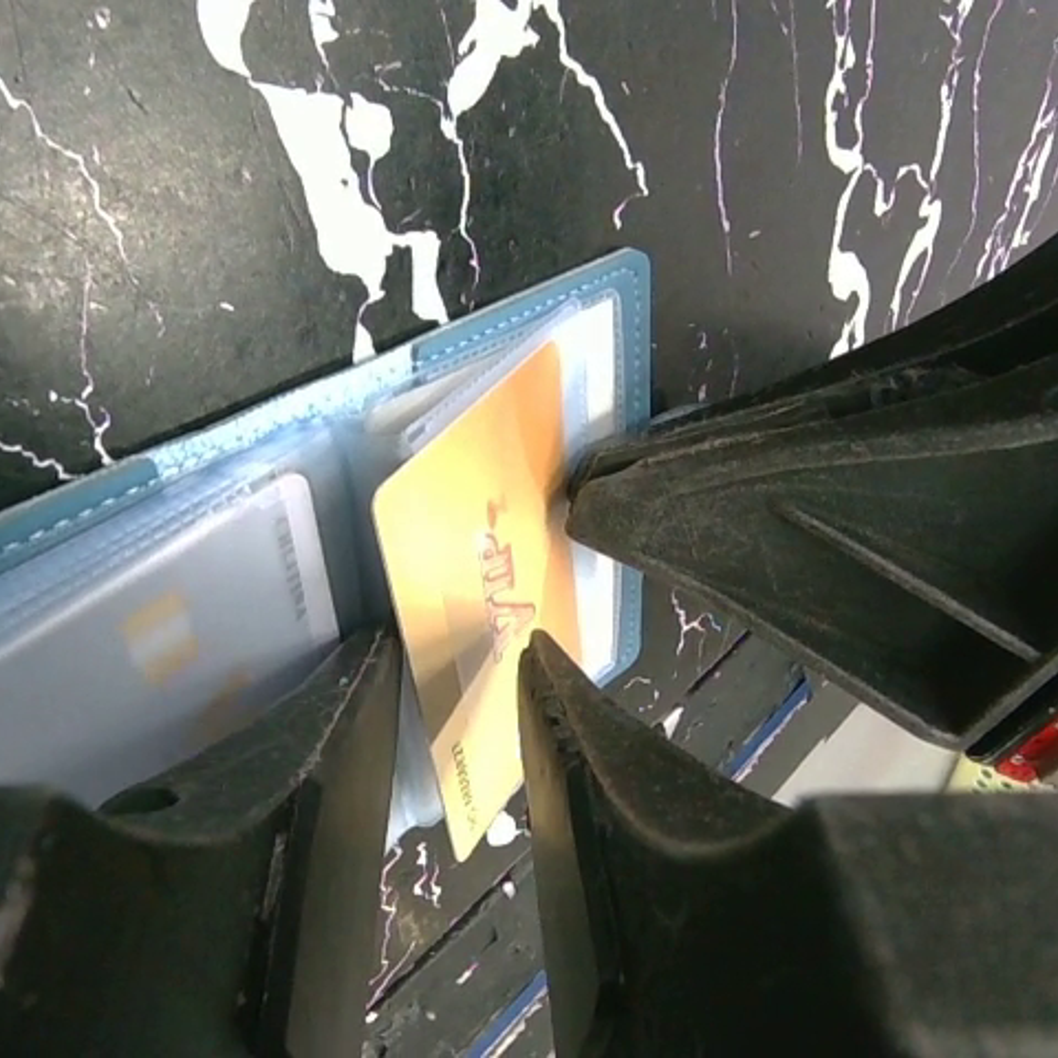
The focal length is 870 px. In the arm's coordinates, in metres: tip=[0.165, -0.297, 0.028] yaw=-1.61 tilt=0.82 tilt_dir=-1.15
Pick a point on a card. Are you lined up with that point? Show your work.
Card: at (468, 519)
Going straight down, the gripper lands at: (454, 644)
Offset right in the image ≈ 0.005 m
Offset up in the image ≈ 0.022 m
Image right, in the arm's axes = (cos(yaw), sin(yaw)) = (cos(-1.61), sin(-1.61)) = (-0.039, -0.999)
Image up, in the arm's axes = (-sin(yaw), cos(yaw)) = (0.999, -0.039)
Move = offset right × image right + offset up × image up = 0.005 × (-0.039, -0.999) + 0.022 × (0.999, -0.039) = (0.022, -0.006) m
Target = tip + move = (0.165, -0.297) + (0.022, -0.006) = (0.187, -0.303) m
Length of the move = √(0.022² + (-0.006)²) = 0.023 m
Lined up (within 0.02 m)? 0.023 ≥ 0.02, so no
